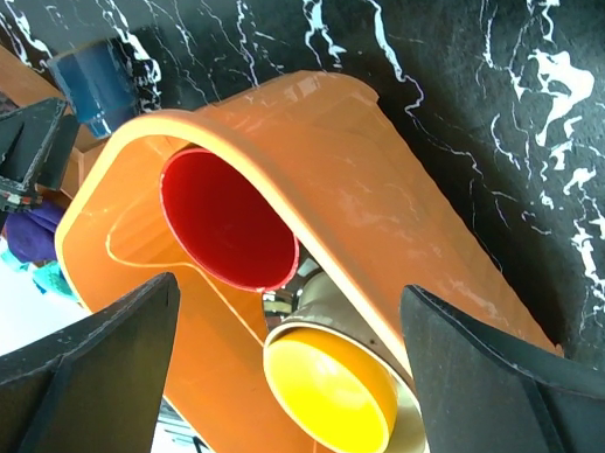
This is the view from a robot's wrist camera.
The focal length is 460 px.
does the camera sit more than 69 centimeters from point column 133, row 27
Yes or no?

No

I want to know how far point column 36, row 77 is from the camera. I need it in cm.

53.7 centimeters

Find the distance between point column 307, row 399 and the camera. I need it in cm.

36.6 centimeters

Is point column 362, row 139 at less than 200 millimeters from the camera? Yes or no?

No

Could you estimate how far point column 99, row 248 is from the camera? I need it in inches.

15.2 inches

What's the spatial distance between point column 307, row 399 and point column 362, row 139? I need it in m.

0.214 meters

